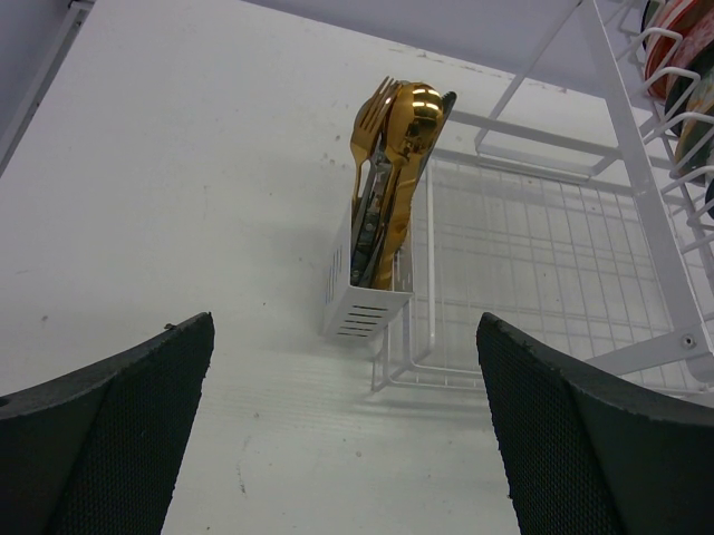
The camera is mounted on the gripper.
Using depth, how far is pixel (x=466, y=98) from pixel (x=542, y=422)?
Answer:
594 millimeters
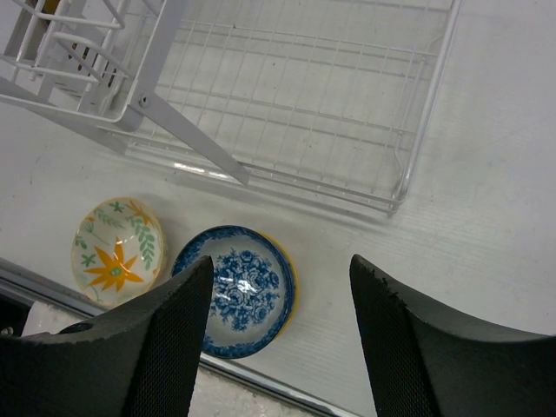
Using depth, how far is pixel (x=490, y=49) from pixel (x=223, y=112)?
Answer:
316 millimeters
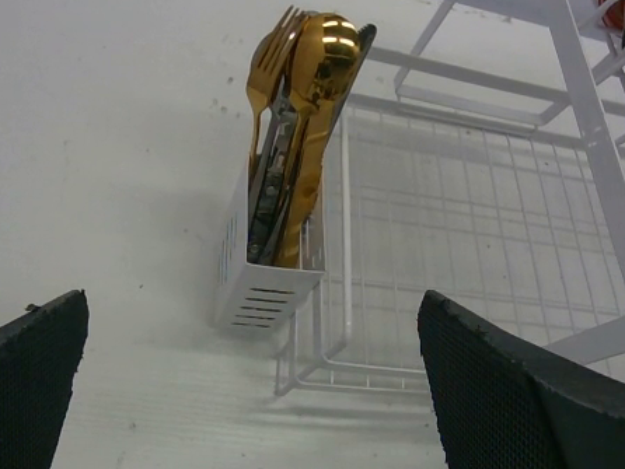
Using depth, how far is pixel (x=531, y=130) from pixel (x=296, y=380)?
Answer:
405 millimeters
